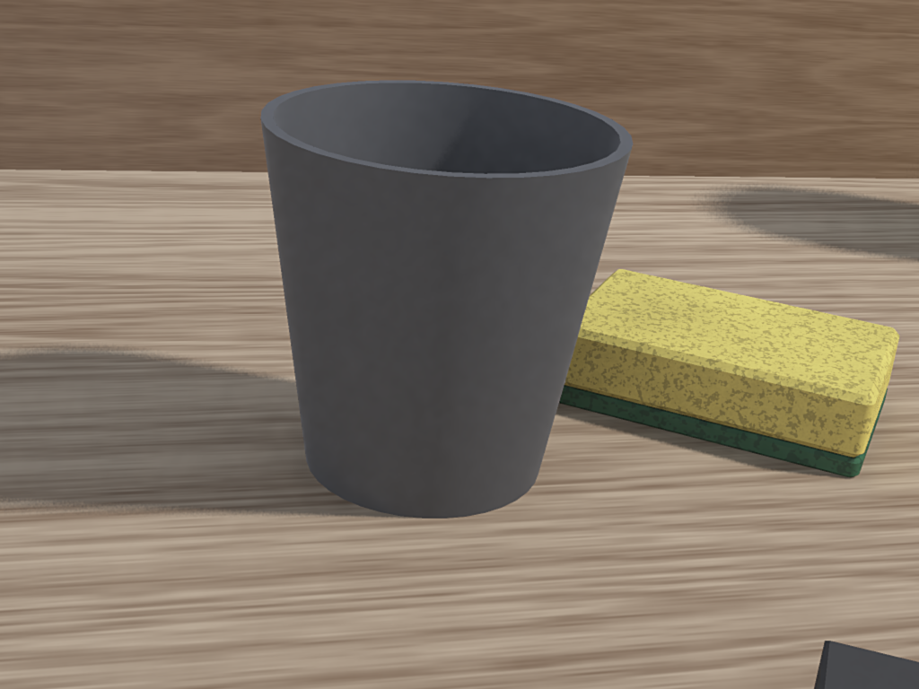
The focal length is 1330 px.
Q1. How far would I have to move to get from the cup located at (435,280) to the sponge located at (732,370) in a straight line? Use inches.
A1. 4.5 inches

Q2. Would the sponge located at (732,370) be farther from the viewpoint than the cup located at (435,280)? (Y/N)
A2. Y

Q3. Verify: the spot at (620,226) has smaller depth from the camera than the spot at (780,316). (Y/N)
A3. N

